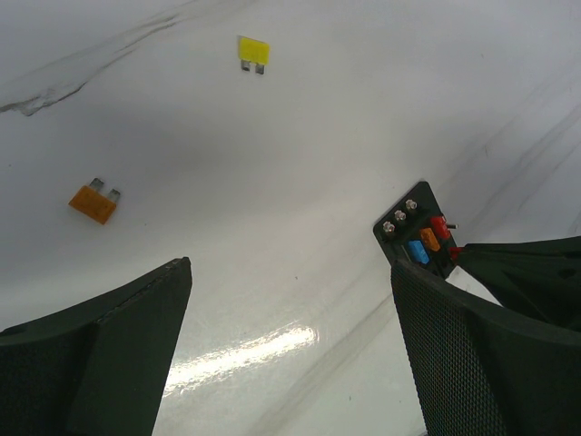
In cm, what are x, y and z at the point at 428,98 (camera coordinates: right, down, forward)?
(11.7, -10.3, 30.1)

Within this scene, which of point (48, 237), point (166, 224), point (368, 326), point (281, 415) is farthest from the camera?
point (368, 326)

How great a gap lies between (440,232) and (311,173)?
117mm

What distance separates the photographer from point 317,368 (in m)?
0.253

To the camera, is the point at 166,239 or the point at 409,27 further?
the point at 409,27

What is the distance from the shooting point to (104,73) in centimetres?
18.3

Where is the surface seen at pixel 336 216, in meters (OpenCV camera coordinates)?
(0.033, -0.002, 0.258)

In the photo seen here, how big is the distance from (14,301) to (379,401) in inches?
10.16

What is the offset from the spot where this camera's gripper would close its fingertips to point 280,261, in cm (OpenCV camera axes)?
(-0.1, 0.9, 8.6)

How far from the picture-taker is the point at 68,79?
0.574 feet

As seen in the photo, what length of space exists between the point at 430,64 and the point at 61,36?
270 millimetres

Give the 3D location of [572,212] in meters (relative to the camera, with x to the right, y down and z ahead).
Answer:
(0.350, -0.009, 0.436)

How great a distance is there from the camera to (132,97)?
18.9cm

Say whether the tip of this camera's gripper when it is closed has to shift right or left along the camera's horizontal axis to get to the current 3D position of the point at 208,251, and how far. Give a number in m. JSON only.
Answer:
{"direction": "left", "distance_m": 0.043}

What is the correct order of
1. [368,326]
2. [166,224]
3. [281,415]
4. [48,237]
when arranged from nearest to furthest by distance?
[48,237] < [166,224] < [281,415] < [368,326]

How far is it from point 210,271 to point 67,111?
11.2cm

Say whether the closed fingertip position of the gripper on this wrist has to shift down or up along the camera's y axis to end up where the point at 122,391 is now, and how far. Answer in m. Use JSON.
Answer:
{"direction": "down", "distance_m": 0.030}

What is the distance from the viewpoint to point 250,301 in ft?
0.743

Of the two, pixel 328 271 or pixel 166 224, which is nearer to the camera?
pixel 166 224

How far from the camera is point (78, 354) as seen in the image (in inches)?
3.13

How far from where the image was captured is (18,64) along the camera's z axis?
6.51 inches

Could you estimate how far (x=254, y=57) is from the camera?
22.3cm

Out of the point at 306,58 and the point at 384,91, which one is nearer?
the point at 306,58

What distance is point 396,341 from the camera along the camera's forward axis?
291 millimetres

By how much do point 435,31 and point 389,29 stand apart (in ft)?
0.180

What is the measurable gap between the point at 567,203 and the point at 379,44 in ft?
1.099

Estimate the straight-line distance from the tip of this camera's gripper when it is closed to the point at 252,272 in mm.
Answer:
81
